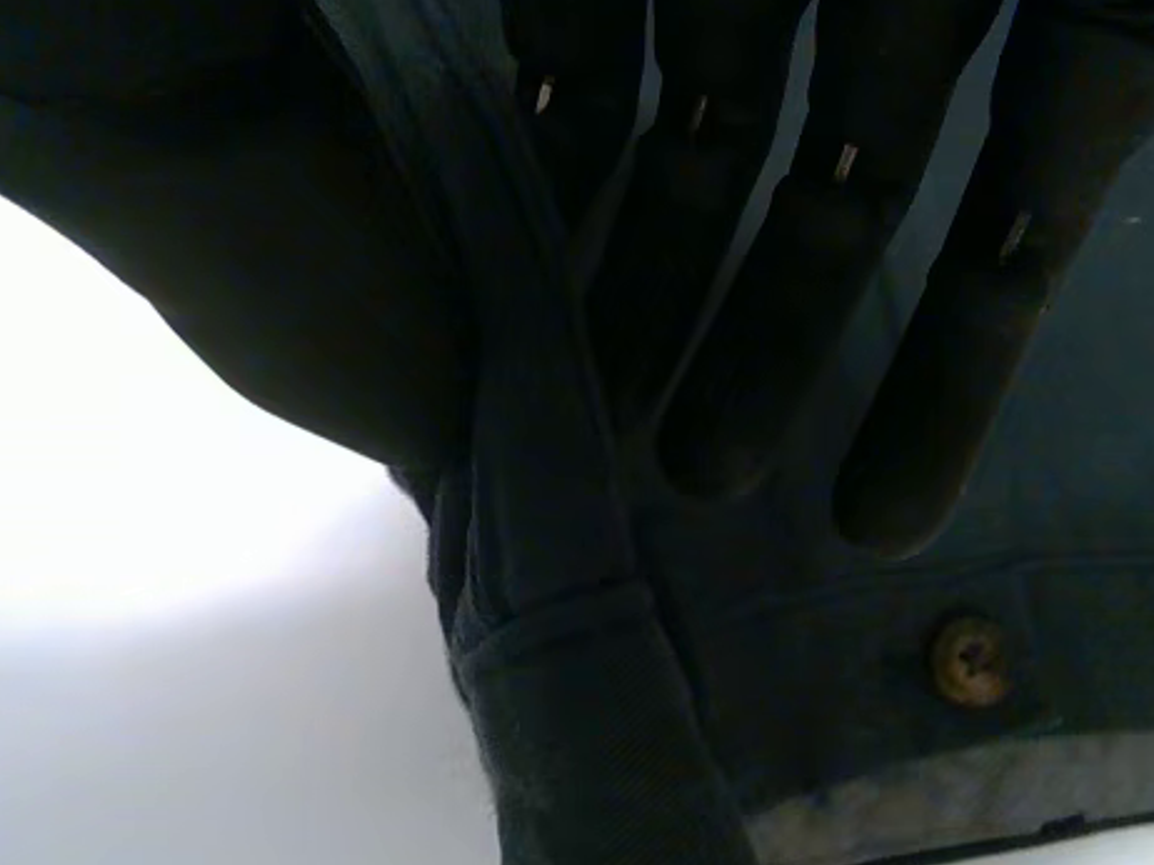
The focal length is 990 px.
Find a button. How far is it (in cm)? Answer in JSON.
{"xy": [967, 661], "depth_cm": 21.4}
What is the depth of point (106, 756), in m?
0.21
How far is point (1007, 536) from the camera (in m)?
0.22
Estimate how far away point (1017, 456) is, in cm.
22.4
